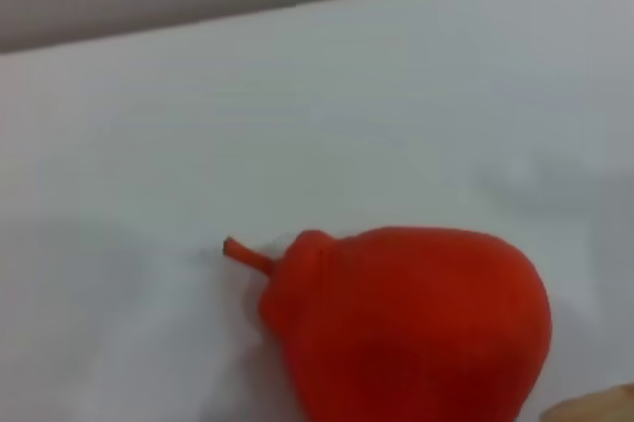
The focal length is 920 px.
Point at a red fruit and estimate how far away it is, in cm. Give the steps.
Position in the image: (411, 329)
Edges: (287, 363), (546, 353)
Apparent span = √((546 - 287)² + (363 - 353)²) = 259 px
Real span ≈ 7.7 cm
Depth = focal length · real span / apparent span = 920 · 7.7 / 259 = 27.4 cm
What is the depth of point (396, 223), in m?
0.338
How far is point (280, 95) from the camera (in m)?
0.348
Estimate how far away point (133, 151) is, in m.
0.319
